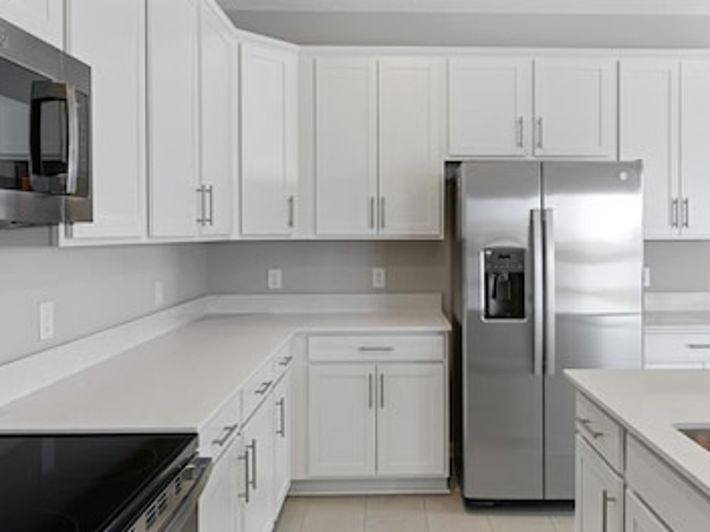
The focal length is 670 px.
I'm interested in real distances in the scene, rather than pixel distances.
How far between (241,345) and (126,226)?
95cm

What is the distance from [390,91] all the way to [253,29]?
3.22 feet

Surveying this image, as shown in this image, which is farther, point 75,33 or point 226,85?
point 226,85

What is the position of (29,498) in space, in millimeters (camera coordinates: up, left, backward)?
(-432, 602, -1324)

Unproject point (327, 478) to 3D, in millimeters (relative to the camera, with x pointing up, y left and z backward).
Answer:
(-1089, 130, -3506)

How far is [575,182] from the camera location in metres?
3.16

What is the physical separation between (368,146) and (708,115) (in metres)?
1.93

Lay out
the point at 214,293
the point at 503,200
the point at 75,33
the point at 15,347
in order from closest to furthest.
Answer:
the point at 75,33, the point at 15,347, the point at 503,200, the point at 214,293

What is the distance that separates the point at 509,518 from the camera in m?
3.23

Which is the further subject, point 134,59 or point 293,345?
point 293,345

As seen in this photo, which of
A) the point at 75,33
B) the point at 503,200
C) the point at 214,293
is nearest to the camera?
the point at 75,33

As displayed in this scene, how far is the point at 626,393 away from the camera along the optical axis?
6.18ft

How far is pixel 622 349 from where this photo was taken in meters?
3.21

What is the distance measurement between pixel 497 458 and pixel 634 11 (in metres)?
2.71

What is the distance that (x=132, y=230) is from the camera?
2.14 meters

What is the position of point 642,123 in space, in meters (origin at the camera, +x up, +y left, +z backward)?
(0.80, -1.61, -3.57)

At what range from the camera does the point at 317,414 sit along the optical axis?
347 centimetres

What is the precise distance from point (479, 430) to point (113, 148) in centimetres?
218

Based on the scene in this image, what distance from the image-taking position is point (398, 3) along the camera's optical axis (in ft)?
12.4

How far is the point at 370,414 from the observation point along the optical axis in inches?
136

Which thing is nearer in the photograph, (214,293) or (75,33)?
(75,33)

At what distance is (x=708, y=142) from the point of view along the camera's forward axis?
3.58 meters

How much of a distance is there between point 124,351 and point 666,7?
3.46m
